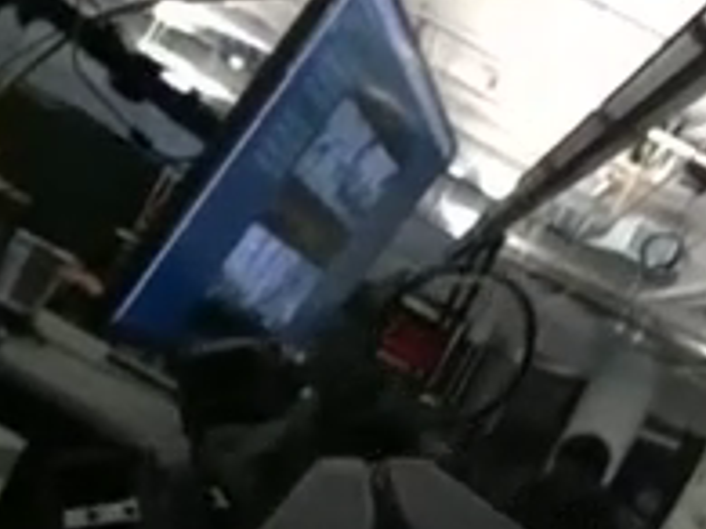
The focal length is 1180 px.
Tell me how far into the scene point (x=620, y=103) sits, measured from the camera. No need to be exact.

Approx. 14 ft.

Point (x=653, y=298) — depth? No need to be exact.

Approx. 16 ft.

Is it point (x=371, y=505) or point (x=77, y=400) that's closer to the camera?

Point (x=371, y=505).

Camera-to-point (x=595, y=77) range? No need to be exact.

Approx. 14 ft.

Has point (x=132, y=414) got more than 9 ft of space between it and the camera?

No.

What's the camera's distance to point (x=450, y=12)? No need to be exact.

Approx. 14 ft.

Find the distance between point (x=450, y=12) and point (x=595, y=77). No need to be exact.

Approx. 2 ft.

